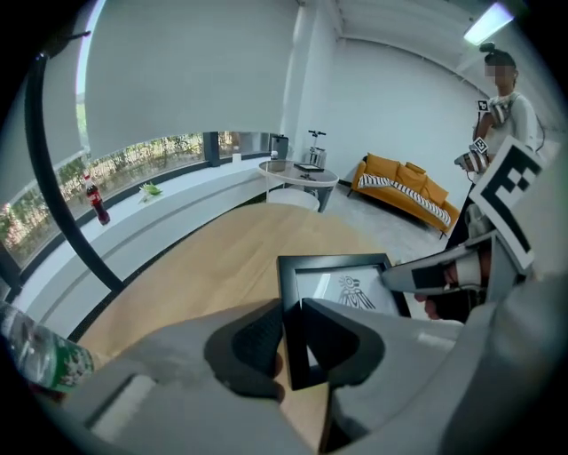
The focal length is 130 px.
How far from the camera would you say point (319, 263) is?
0.129 metres

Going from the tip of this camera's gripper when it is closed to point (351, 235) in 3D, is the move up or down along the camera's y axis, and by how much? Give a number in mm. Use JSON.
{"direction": "up", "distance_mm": 43}

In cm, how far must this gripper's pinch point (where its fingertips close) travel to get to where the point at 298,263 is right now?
2.8

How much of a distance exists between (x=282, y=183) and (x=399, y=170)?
1844mm

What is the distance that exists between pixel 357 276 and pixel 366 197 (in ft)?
7.877

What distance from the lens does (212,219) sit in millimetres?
916

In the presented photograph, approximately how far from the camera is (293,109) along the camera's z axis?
4.021 ft

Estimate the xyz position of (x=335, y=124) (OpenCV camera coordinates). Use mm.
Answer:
(794, -1834, 1864)

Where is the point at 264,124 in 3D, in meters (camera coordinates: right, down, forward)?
(-0.255, -1.108, 1.156)

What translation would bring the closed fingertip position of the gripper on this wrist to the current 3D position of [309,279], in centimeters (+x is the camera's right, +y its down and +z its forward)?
(1.1, -0.7, 1.6)

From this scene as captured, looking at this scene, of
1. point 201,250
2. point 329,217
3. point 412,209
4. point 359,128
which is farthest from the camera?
point 359,128

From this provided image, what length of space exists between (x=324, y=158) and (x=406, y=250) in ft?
5.333

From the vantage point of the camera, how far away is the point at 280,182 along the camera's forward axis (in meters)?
1.488

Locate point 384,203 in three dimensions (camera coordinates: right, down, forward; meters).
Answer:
(1.621, -0.473, 1.974)

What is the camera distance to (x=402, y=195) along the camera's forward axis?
1444mm

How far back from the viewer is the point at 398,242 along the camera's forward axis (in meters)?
1.188

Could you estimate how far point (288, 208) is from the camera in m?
0.430

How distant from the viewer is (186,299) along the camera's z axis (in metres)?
0.174

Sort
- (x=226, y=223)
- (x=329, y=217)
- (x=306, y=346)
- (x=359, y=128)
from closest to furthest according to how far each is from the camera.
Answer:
(x=306, y=346), (x=226, y=223), (x=329, y=217), (x=359, y=128)

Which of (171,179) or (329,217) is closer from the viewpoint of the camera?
(329,217)

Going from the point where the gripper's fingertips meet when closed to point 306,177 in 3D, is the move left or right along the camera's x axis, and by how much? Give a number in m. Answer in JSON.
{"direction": "right", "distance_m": 0.096}

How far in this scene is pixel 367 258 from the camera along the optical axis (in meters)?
0.141

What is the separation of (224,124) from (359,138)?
2.102 metres

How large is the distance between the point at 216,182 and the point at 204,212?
22.4 cm

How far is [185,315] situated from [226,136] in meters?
1.413

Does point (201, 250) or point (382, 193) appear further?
point (382, 193)

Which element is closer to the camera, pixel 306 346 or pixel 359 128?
pixel 306 346
